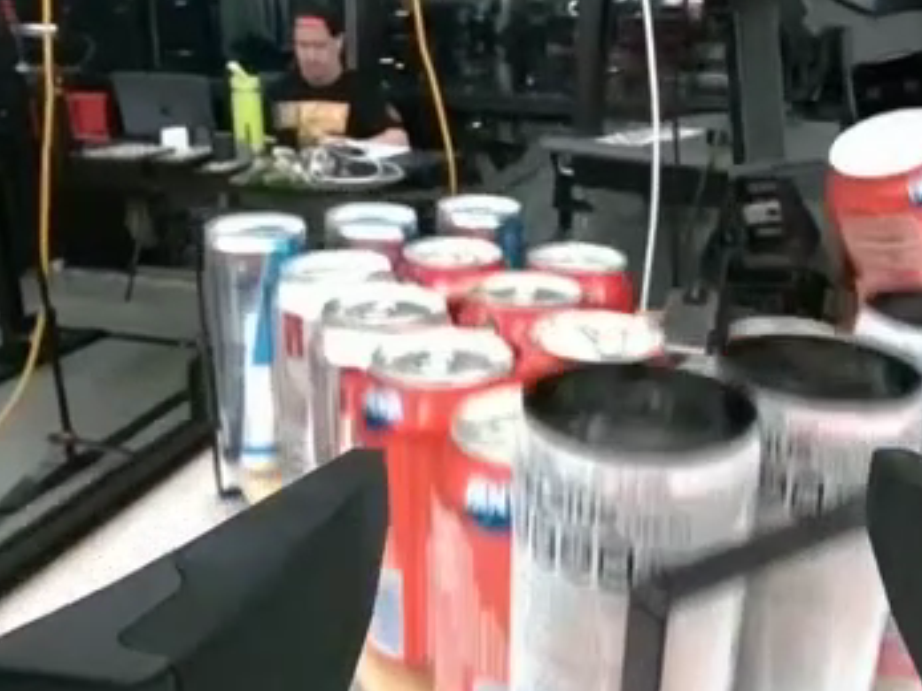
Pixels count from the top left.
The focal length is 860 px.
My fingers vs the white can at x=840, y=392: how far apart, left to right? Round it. 6 centimetres right
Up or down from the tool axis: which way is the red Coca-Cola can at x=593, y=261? Down
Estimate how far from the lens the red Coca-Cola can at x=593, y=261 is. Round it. About 45 centimetres
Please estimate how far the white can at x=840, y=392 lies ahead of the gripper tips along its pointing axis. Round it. About 10 centimetres
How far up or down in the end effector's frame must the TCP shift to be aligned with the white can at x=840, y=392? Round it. 3 centimetres down
